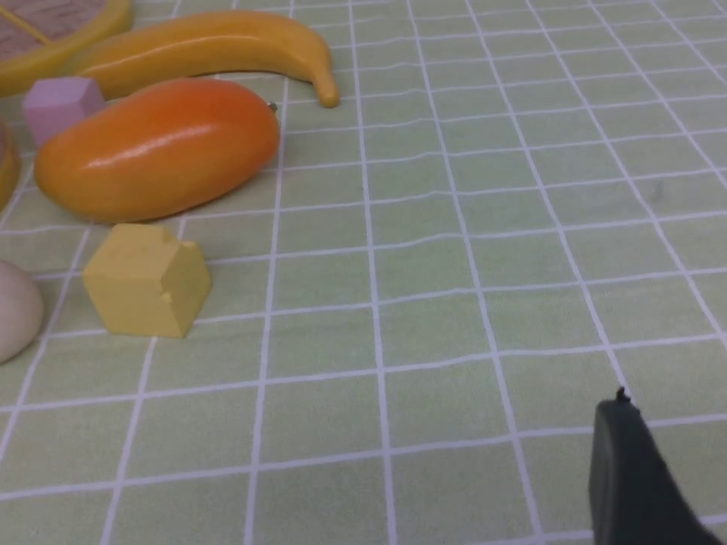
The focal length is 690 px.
- distance camera pixel (x=441, y=254)
- 34.0 cm.
- distance camera pixel (x=646, y=414)
- 25.4 cm.
- distance camera pixel (x=281, y=214)
- 38.0 cm.
- distance camera pixel (x=55, y=337)
- 32.5 cm.
- distance camera pixel (x=41, y=472)
- 26.9 cm.
